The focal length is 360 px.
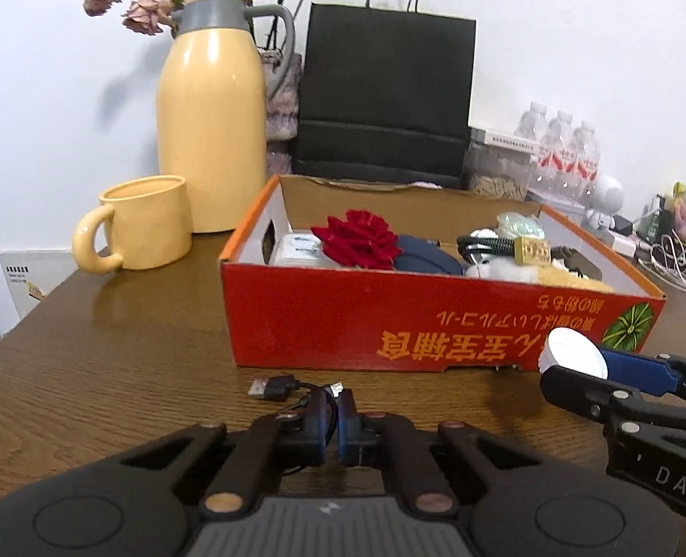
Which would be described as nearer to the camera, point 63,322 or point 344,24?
point 63,322

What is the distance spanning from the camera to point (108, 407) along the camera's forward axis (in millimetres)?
166

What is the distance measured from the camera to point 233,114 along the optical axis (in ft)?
1.183

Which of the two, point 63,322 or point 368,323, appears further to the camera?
point 63,322

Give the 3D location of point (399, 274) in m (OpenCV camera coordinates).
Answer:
(0.028, -0.002, 0.178)

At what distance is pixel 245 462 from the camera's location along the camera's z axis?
6.9 centimetres

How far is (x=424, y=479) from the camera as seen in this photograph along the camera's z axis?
0.208 ft

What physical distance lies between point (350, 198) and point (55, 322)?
32.3 cm

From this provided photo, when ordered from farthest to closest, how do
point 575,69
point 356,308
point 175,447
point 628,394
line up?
point 575,69 > point 356,308 > point 628,394 > point 175,447

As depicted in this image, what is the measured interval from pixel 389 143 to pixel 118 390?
0.478 m

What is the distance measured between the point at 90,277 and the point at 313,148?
0.365 metres

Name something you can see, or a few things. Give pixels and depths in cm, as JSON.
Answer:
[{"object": "tabletop", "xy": [113, 365], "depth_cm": 19.7}]

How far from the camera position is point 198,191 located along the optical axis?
1.235ft

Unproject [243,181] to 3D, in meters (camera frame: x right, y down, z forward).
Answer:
(-0.116, -0.116, 0.402)

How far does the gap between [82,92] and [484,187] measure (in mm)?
833

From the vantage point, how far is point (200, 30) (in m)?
0.314

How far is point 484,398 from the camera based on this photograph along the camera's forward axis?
0.198 meters

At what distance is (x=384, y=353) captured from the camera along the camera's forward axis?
20.5 centimetres
